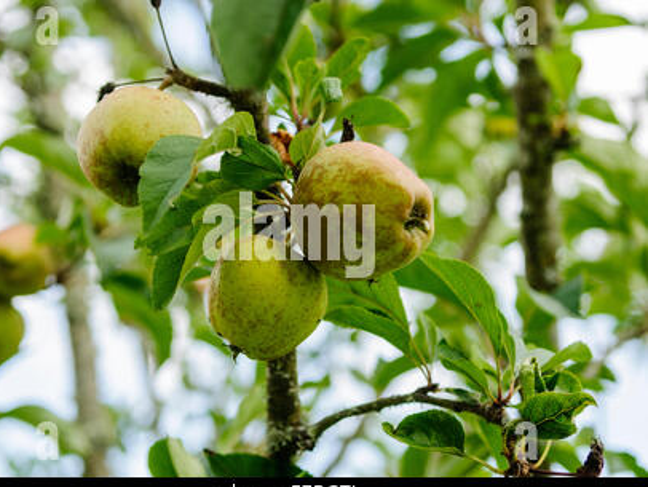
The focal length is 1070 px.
Looking at the unripe apple in background at (377, 190), how wide is it? A rough figure will do. Answer: 6 cm
Which is further off, the unripe apple in background at (377, 190) or the green leaf at (458, 292)? Answer: the green leaf
